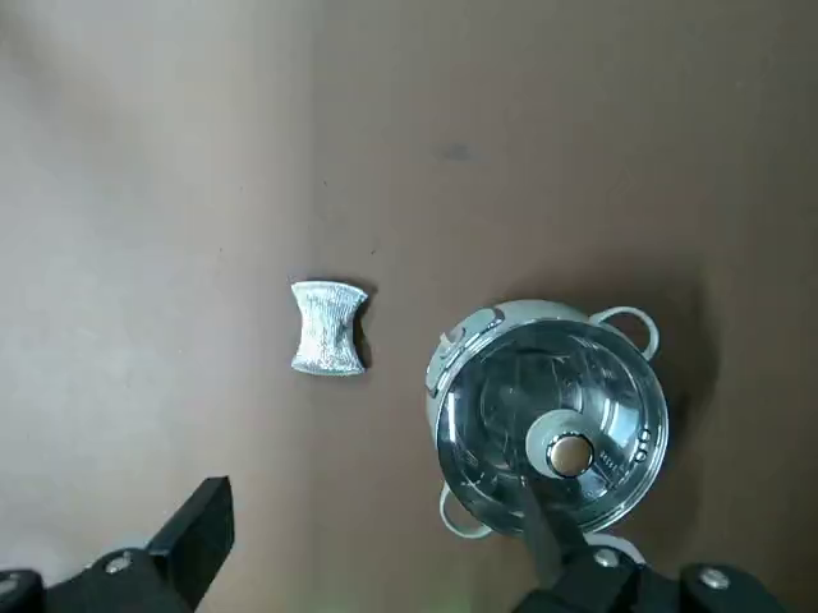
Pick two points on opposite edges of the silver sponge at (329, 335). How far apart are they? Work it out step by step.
Real span ≈ 11.8 cm
Edge pixels: (329, 281), (329, 374)
Apparent span = 374 - 281 = 93 px
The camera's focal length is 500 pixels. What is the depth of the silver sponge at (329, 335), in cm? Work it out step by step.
Depth = focal length × real span / apparent span = 500 × 11.8 / 93 = 63.4 cm
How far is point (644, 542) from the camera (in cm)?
67.0
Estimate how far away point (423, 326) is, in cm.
63.1
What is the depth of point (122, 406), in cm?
64.5
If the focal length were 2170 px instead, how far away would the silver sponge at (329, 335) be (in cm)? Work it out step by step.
Depth = focal length × real span / apparent span = 2170 × 11.8 / 93 = 275.3 cm
